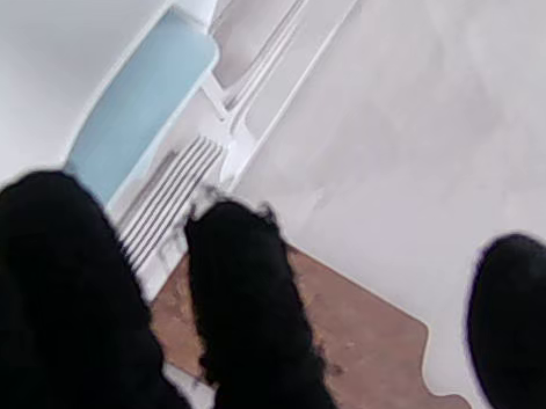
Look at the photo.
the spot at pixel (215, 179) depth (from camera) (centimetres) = 61
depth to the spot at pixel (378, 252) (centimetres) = 65
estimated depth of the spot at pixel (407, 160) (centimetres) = 69
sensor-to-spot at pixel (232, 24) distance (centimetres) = 71
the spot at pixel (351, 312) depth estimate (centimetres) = 61
